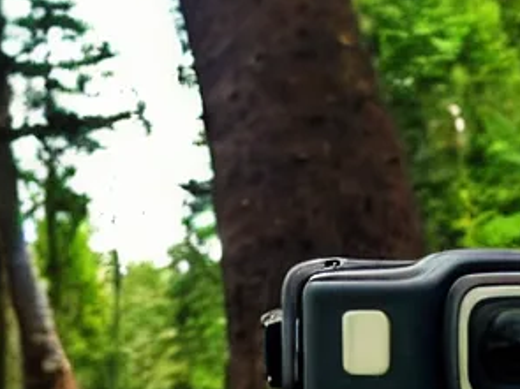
Work out how far the camera side button @ <365, 342> is from the camera's viewpoint. -> Maybe 33.7cm.
In this image, is the camera lens @ <517, 347> over 43cm away from the camera? Answer yes or no. -> no
Guess how far the spot at <459, 359> is from the lens. -> Its depth is about 33.3cm.
Estimate how far from the lens the spot at <364, 278> is. -> The depth is 34.1cm.
Determine the distance from the spot at <434, 328> to the camera lens @ <517, 347>. -> I get 1.8cm.
How far is the spot at <505, 361> from where the picture was taken? -> Maybe 33.5cm.
